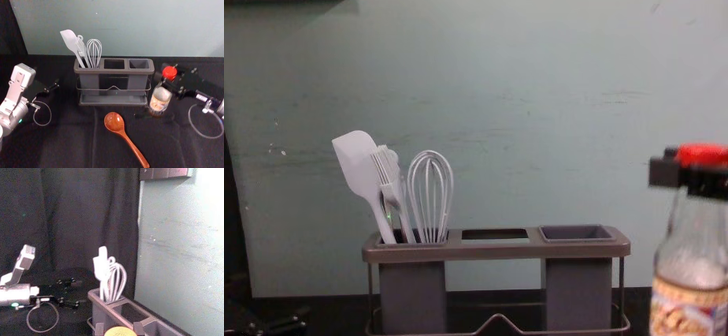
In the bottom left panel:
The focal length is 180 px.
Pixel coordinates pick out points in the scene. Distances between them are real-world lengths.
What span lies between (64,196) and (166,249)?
0.554 metres

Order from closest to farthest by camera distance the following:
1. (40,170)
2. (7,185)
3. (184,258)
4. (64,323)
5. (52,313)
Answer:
(64,323), (52,313), (7,185), (40,170), (184,258)

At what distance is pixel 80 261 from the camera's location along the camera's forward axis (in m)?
1.011

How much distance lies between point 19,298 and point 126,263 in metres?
0.696

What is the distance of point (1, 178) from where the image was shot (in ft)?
2.291

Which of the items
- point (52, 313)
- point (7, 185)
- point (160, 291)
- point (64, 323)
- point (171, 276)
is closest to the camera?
point (64, 323)

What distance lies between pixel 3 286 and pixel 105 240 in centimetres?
65.4

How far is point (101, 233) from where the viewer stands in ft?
3.279

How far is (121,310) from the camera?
1.181ft

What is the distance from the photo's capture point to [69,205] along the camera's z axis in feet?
2.884

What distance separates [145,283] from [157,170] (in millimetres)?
590

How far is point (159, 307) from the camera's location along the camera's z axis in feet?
3.239

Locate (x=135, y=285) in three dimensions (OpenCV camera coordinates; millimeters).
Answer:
(144, 208, 1114)

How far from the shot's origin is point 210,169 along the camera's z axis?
2.321 ft

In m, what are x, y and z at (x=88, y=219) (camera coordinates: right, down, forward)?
(-0.123, -0.169, 0.940)

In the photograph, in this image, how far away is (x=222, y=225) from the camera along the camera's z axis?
27.40 inches

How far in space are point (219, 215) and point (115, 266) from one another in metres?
0.544

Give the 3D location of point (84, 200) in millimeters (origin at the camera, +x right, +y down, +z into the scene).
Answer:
(-138, -254, 900)

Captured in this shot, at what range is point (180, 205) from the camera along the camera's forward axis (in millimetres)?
820

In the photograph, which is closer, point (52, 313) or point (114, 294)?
point (114, 294)

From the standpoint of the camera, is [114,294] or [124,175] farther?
[124,175]

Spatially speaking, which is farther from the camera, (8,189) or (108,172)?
(108,172)

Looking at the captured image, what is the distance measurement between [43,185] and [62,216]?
6.18 inches
